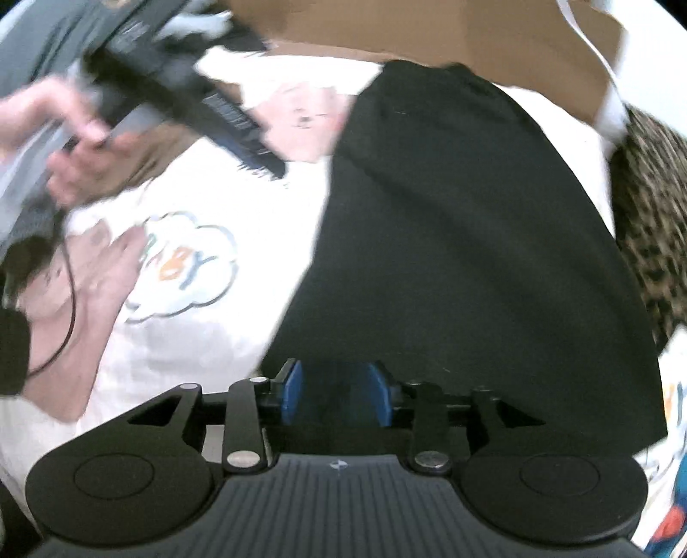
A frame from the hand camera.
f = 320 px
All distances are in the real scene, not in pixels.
Please give distance of point [490, 156] from point [87, 263].
Answer: About 0.527m.
When you look at this photo, can you tell me which of the two, point [493, 308] or point [207, 61], is positioned farther away from the camera that took it?
Answer: Point [207, 61].
What distance is point [470, 163] from the camera at?
Answer: About 0.308m.
Need depth of point [552, 374] from the camera.
Answer: About 0.212m.
So is point [490, 156] further from the camera than 0.2m, would you say? (yes/no)
Answer: Yes.
Can you tell how far point [87, 263] is from the camera?
Answer: About 0.336m.
how far away is point [538, 147] from the camera in this shot
Answer: About 0.306m.
